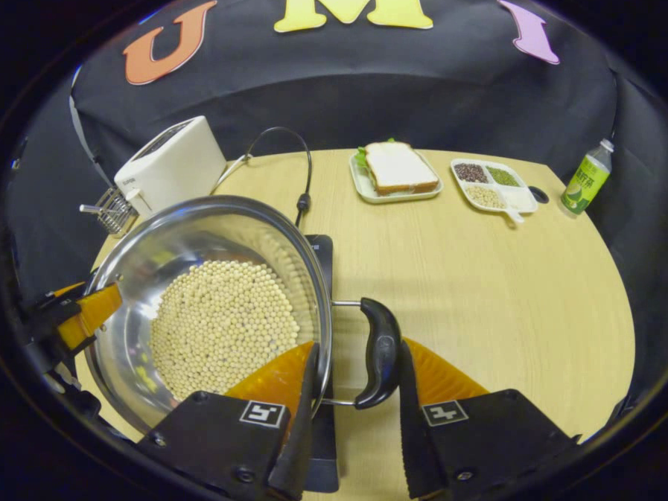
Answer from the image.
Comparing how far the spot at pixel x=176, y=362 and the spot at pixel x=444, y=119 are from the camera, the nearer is the spot at pixel x=176, y=362.
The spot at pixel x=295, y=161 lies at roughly 48 cm from the camera.
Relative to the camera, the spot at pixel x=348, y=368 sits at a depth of 23 cm.
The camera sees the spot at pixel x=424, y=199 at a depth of 37 cm.
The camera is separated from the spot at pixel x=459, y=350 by 22 cm.
